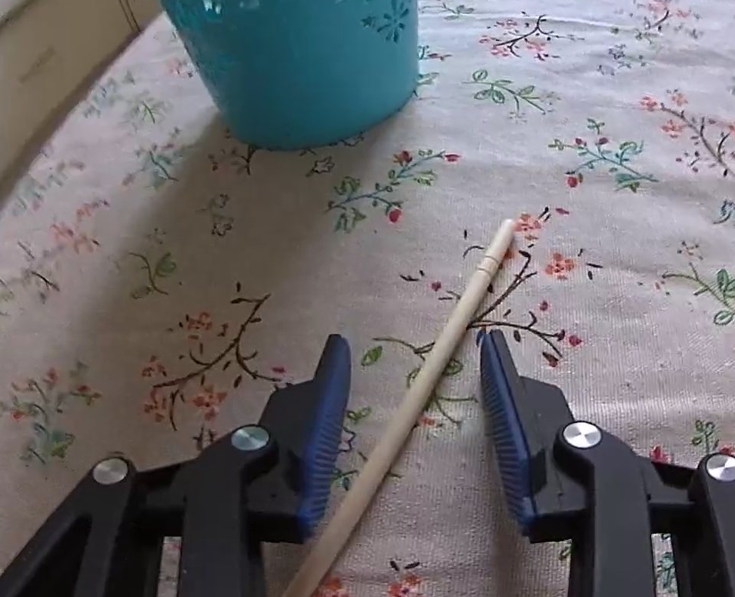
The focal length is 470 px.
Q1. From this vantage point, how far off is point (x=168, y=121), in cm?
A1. Approx. 22.6 cm.

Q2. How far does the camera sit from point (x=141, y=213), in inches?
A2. Approx. 7.6 in.

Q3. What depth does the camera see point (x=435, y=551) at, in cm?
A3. Approx. 10.3 cm.

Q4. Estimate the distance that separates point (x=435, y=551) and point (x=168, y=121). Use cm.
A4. Approx. 23.3 cm.

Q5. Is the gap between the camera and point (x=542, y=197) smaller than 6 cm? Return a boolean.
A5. False

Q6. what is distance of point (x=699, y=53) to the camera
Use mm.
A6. Approx. 182 mm.

